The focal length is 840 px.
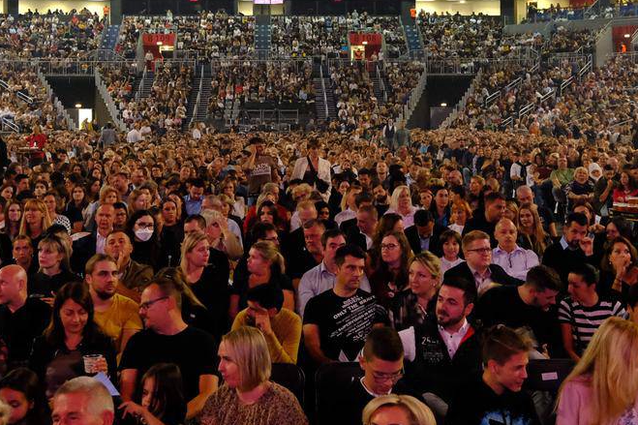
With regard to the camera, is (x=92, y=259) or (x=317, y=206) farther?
(x=317, y=206)

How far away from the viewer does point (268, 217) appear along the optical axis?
7.34 m

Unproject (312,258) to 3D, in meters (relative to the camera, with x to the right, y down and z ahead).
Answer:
(-0.05, 0.35, 6.87)

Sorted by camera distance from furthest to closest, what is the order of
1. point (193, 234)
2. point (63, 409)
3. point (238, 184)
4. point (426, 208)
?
point (238, 184) > point (426, 208) > point (193, 234) > point (63, 409)

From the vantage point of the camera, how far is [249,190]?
38.7 feet

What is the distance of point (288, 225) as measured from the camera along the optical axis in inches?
319

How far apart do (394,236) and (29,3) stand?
4061 cm

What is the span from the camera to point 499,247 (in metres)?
6.49

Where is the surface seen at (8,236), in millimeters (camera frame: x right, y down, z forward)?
(-2751, 193, 7584)

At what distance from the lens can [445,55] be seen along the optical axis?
35.1 m

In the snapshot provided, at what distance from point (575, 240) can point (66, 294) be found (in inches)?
171

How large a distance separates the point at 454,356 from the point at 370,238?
100 inches

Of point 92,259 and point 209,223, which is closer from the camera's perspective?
point 92,259

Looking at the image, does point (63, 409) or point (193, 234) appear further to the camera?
point (193, 234)

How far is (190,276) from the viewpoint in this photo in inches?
215

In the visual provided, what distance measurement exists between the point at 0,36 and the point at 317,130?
14150 mm

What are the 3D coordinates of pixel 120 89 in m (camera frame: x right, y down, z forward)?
(-7.54, -4.72, 31.76)

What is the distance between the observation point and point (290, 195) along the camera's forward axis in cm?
952

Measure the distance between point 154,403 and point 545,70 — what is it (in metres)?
29.7

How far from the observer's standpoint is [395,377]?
12.6 ft

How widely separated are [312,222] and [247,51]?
29631mm

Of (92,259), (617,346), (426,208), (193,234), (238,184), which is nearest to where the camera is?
(617,346)

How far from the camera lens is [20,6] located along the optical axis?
41617 mm
